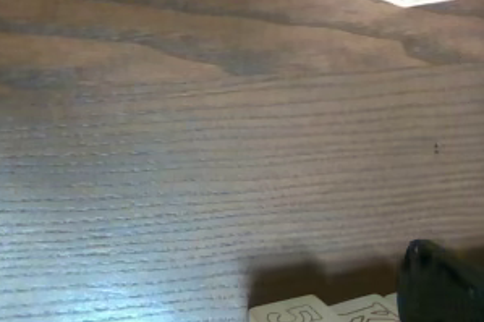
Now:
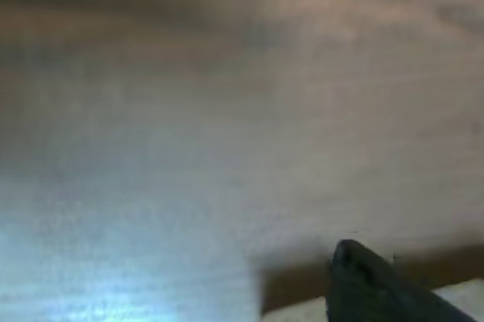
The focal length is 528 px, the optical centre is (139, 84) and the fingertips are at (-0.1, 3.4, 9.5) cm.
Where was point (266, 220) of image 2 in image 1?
[250, 225]
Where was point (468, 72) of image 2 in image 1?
[430, 98]
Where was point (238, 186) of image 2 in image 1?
[226, 195]
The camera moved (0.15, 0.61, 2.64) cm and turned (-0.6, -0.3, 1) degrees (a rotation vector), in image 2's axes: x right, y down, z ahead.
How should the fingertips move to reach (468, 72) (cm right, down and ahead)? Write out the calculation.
Same point in image 1: (430, 98)
Lens distortion: small
Corrected for the turn = (430, 98) rotated by (0.6, 0.3, -1) degrees = (434, 87)
Shift in x = 434 − 468 = -34 px
Pixels from centre = 434 − 139 = 295 px
Depth = (focal length × move right − pixels from centre × move ahead) ÷ shift = (528 × 0.15 − 295 × 2.64) ÷ (-34) = (79.2 − 778.8) ÷ (-34) = -699.6 ÷ (-34) = 20.6 cm
Right of the camera ≈ 13.0 cm
Down from the camera ≈ -0.5 cm
Offset = (right, down, depth) − fingertips = (13.0, -0.5, 20.6) − (-0.1, 3.4, 9.5) = (13.1, -3.9, 11.1) cm
Would the fingertips close on that exact spot? no
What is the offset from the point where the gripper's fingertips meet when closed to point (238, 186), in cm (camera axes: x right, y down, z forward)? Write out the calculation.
Same point in image 1: (226, 195)
Lens distortion: small
Corrected for the turn = (226, 195) rotated by (0.6, 0.3, -1) degrees = (231, 188)
Shift in x = 231 − 238 = -7 px, too small to triangulate
Depth ≈ 18.5 cm
Right of the camera = (x − centre x) × depth ÷ focal length = (238 − 139) × 18.5 ÷ 528 = 3.5 cm
Down from the camera = (y − centre y) × depth ÷ focal length = (186 − 84) × 18.5 ÷ 528 = 3.6 cm
Offset = (right, down, depth) − fingertips = (3.5, 3.6, 18.5) − (-0.1, 3.4, 9.5) = (3.6, 0.2, 9.0) cm
Would the fingertips close on that exact spot? no
